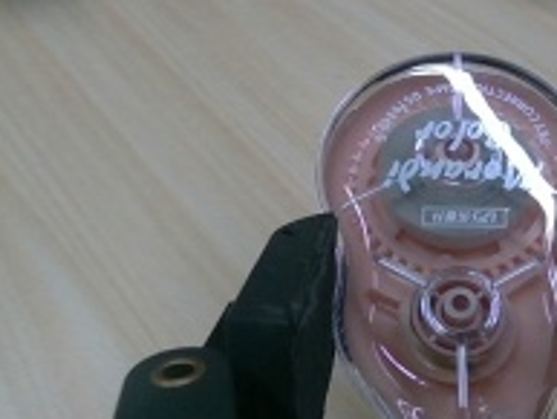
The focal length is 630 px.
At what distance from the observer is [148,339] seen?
0.172m

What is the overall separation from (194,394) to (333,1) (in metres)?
0.201

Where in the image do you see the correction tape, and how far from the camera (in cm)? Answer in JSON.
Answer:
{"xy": [457, 296], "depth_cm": 8.3}

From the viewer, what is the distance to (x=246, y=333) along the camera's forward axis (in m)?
0.070

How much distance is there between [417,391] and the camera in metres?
0.083

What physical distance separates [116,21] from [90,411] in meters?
0.146

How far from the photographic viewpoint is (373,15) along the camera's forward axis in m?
0.231

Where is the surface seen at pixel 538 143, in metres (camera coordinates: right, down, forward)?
(0.040, -0.010, 0.092)

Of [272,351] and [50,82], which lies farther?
[50,82]

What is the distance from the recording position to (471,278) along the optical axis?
3.25 inches

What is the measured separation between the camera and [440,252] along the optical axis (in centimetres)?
8.7

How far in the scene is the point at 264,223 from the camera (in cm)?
18.7

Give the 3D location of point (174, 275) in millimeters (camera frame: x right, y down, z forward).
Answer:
(-27, 18, 181)

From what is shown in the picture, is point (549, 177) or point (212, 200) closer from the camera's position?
point (549, 177)

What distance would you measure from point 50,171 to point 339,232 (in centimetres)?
13.9

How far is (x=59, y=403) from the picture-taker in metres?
0.166

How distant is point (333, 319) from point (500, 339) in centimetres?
2.4

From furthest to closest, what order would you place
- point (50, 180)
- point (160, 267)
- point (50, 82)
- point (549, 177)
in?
1. point (50, 82)
2. point (50, 180)
3. point (160, 267)
4. point (549, 177)
